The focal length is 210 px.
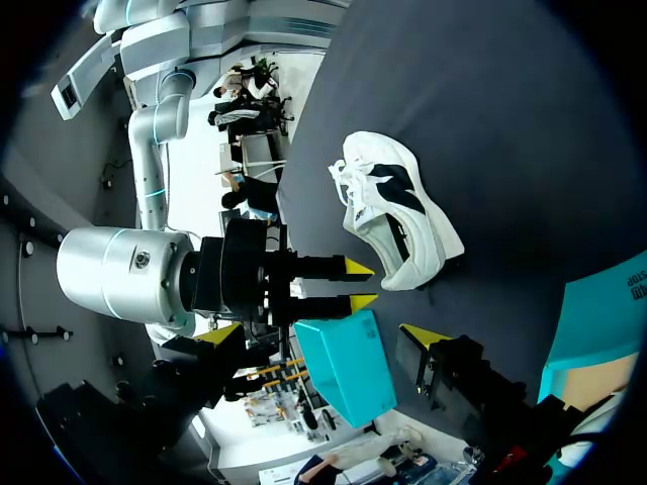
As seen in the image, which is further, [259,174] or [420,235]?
[259,174]

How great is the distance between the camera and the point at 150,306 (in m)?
0.132

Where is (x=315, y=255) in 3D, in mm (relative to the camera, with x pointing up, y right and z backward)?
(-28, -21, -788)

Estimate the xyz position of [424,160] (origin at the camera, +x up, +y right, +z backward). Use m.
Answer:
(0.131, 0.153, -0.274)

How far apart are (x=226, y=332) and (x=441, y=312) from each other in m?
0.326

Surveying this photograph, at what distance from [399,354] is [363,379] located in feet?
1.430

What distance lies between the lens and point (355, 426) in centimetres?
39.2

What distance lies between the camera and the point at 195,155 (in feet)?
10.585

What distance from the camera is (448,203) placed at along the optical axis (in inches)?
10.08

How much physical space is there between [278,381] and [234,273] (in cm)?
279.6

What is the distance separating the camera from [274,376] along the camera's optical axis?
235.4 centimetres

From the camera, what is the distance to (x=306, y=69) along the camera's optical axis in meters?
2.027

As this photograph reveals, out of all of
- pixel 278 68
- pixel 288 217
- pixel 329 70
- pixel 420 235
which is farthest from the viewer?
pixel 278 68

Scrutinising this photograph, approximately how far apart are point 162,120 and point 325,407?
307.6cm

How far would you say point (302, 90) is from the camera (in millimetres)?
2257

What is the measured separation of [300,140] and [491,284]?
2.330 feet

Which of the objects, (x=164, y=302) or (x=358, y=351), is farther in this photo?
(x=358, y=351)

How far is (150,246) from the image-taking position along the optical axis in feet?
0.464

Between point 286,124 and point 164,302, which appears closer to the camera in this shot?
point 164,302

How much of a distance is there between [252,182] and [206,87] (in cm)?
174.1

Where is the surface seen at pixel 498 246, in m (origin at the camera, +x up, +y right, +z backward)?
(0.002, 0.215, -0.193)

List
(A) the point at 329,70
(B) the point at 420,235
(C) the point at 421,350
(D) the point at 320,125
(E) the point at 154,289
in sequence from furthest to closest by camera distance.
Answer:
(D) the point at 320,125, (A) the point at 329,70, (B) the point at 420,235, (E) the point at 154,289, (C) the point at 421,350

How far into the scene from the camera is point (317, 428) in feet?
6.830
